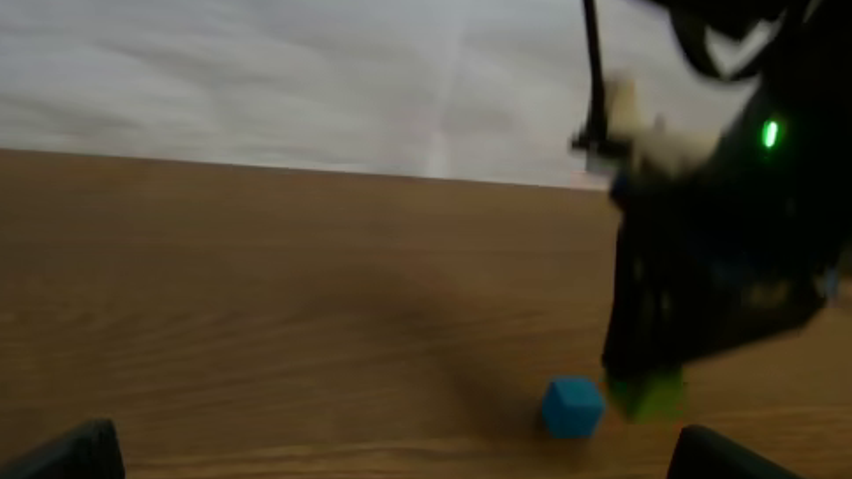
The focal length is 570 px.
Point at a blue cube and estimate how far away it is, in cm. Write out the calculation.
Location: (574, 400)
Edges: (543, 407), (604, 407)
Size in pixels = 604 − 543 = 61 px
True size ≈ 3.6 cm
Depth = focal length × true size ÷ size in pixels = 570 × 3.6 ÷ 61 = 33.6 cm
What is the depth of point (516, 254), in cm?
55.2
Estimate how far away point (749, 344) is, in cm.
21.9
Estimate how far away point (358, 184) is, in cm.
62.6
